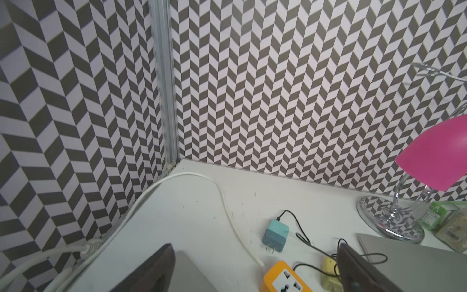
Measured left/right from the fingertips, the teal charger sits 63 mm to the right.
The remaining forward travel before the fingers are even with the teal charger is 149 mm.
